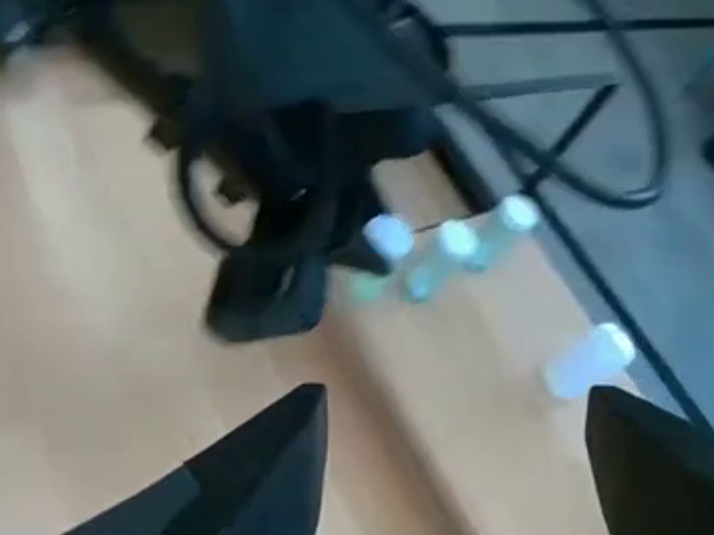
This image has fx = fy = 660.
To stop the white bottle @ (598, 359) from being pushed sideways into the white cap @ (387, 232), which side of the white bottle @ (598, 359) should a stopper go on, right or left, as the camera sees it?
Left
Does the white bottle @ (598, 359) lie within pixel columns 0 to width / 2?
No
